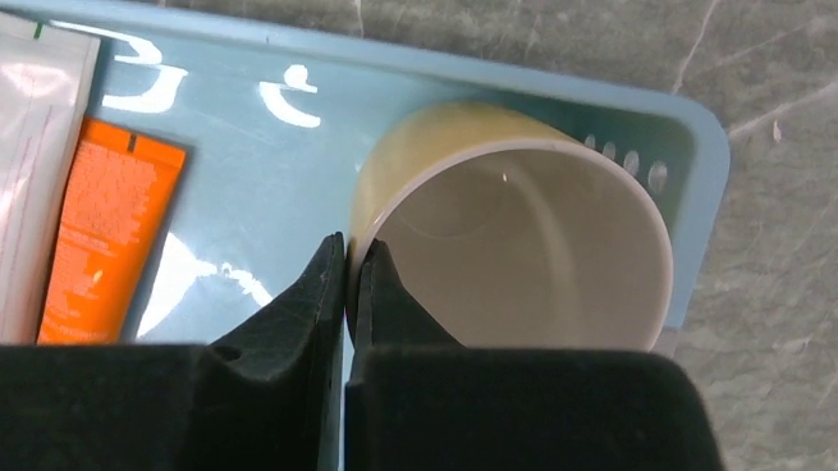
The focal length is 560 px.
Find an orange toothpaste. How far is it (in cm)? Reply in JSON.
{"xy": [101, 227], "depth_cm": 22.1}
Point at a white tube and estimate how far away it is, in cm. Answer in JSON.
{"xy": [18, 169], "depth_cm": 21.4}
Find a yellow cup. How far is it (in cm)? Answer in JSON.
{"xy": [517, 220], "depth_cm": 19.6}
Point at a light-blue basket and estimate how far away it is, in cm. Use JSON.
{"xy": [709, 150], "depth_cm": 14.7}
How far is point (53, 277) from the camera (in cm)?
22.5
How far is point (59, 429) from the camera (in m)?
0.03
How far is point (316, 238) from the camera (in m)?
0.24
